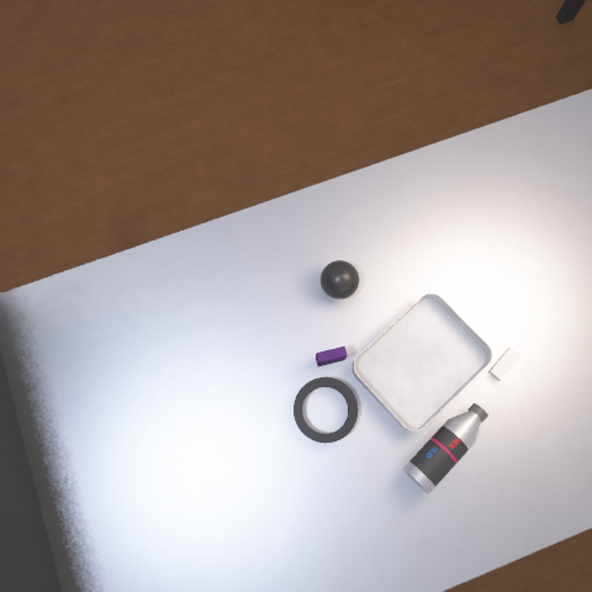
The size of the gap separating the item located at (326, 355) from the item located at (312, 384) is 2 cm.
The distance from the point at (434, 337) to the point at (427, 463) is 21 cm.
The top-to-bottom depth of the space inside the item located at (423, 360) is 3 cm.
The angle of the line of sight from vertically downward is 13°.
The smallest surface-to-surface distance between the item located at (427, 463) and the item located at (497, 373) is 6 cm.
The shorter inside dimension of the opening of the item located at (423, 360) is 15 cm.
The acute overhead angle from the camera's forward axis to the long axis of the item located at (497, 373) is 46°.
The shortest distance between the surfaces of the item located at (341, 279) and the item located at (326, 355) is 8 cm.
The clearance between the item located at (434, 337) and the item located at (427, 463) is 2 cm.
